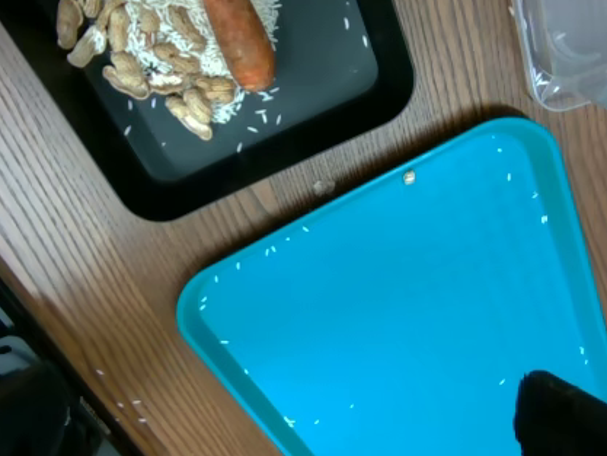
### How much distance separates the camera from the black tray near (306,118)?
12.1 inches or so.

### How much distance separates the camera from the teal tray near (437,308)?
15.5 inches or so.

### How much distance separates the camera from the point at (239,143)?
12.1 inches or so.

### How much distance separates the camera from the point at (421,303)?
15.3 inches or so.

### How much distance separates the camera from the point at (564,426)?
3.2 inches or so.

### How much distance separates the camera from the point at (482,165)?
13.3 inches or so.

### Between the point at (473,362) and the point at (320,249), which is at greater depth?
The point at (473,362), I'd say.

